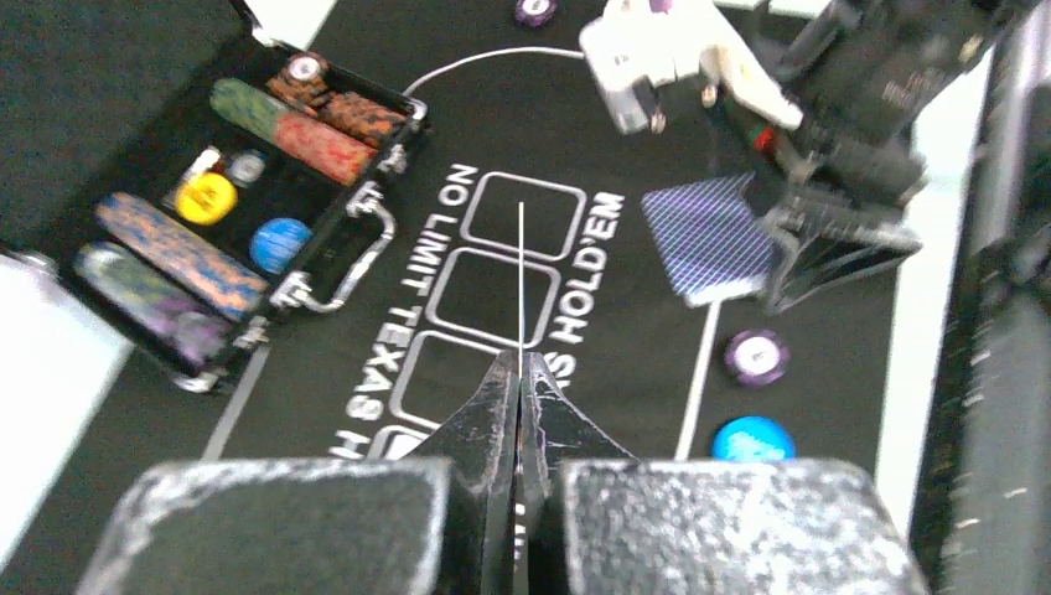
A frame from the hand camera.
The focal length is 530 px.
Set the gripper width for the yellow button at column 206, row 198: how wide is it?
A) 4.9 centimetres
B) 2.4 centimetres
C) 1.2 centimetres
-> A
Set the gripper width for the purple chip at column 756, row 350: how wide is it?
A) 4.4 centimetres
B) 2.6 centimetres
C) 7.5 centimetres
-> A
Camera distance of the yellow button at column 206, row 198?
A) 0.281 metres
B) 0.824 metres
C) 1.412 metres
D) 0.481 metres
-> D
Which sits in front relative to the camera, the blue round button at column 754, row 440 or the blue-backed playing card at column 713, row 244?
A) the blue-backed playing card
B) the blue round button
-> A
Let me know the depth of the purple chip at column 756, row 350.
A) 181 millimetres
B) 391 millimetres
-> B
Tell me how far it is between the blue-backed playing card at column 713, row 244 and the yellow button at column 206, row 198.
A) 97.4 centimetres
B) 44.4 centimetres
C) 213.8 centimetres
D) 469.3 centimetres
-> B
